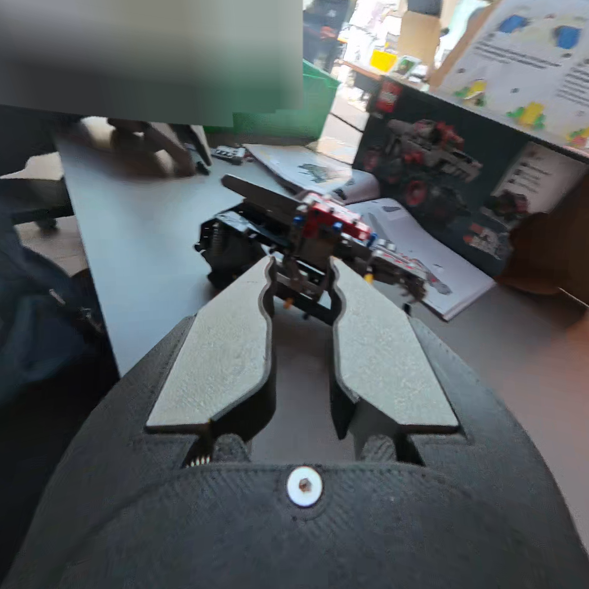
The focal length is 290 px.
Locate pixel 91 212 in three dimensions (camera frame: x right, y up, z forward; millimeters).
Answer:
(-189, 78, 275)

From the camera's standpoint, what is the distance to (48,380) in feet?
0.72

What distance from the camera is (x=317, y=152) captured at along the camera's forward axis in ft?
1.70

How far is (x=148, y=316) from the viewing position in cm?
21.0

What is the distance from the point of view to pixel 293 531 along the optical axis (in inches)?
1.80

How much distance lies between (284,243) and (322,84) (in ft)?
1.41

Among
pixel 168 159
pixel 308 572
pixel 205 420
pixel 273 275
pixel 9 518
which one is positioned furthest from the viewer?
pixel 168 159

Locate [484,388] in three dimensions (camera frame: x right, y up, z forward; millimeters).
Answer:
(47, -23, 71)

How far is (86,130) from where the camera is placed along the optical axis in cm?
38.7

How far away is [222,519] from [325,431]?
14.3 cm

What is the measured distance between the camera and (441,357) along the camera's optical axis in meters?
0.08

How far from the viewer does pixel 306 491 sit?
0.05 metres

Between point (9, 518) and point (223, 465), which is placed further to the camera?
point (9, 518)

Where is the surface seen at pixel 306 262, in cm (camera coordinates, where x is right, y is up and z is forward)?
(0.9, 2.3, 20.1)

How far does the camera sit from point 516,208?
0.30 metres

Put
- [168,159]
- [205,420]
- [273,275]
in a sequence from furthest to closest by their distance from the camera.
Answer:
1. [168,159]
2. [273,275]
3. [205,420]

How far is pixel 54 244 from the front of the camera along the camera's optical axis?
4.064 feet

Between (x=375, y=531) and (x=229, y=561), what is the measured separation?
0.02 meters

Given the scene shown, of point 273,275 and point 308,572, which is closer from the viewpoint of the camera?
point 308,572

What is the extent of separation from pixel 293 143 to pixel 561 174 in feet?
1.30

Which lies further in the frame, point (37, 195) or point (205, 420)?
point (37, 195)

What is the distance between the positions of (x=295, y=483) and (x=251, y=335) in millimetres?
44

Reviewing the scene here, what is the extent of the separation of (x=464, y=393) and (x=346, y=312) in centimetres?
4.0
